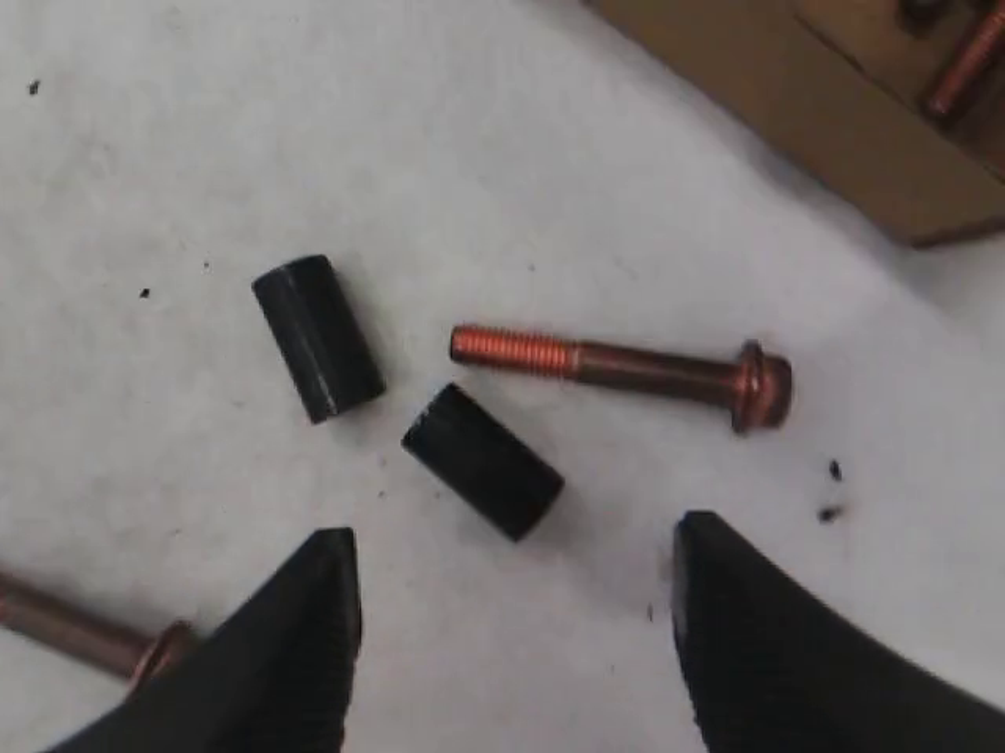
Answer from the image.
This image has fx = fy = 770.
- Estimate the black sleeve's real width, not how big it looks in the image.
- 1.6 centimeters
- Tell me how long the black sleeve is, end to end.
[A] 6.6 centimeters [B] 3.1 centimeters [C] 1.5 centimeters
- B
- What is the distance between the black sleeve at (317, 336) and the copper bolt at (621, 366), measured point to point?
[A] 6.2 centimeters [B] 2.5 centimeters [C] 3.9 centimeters
- A
